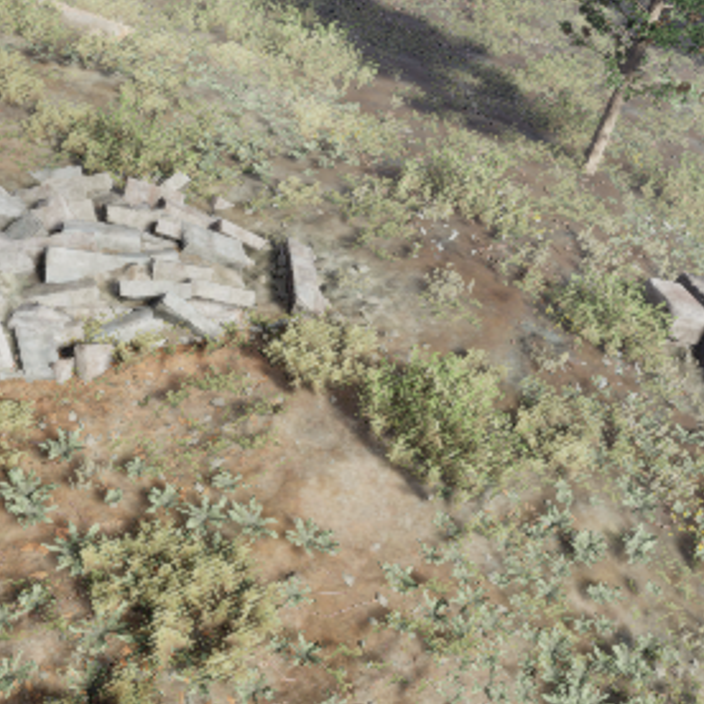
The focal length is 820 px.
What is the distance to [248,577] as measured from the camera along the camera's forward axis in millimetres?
6094

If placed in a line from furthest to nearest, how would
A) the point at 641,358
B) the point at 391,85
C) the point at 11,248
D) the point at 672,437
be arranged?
the point at 391,85
the point at 641,358
the point at 672,437
the point at 11,248

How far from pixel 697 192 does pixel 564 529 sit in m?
8.20

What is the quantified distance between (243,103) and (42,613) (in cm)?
872

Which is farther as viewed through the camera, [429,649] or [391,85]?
[391,85]

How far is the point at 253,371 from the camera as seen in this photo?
7941mm

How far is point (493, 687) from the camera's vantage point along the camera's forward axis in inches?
231

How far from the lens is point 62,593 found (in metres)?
5.80

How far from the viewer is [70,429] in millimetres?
6999

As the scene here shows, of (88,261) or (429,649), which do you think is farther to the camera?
(88,261)

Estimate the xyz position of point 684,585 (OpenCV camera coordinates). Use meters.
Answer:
(3.14, 2.21, 7.31)

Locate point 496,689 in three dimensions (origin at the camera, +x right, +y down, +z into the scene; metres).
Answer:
(1.10, 2.56, 5.91)

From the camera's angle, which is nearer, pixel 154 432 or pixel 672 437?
pixel 154 432

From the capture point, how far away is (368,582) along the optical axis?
637 cm

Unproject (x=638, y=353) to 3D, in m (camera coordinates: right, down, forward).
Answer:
(3.39, 0.05, 9.39)

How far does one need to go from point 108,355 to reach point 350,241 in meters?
3.60

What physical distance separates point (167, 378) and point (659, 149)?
1183 centimetres

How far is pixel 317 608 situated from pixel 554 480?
2780 millimetres

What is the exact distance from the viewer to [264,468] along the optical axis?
7025 mm

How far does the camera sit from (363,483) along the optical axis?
709cm

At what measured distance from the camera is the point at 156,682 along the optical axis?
5397 millimetres

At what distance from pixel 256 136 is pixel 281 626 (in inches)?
306

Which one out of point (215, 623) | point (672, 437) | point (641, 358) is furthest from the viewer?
point (641, 358)
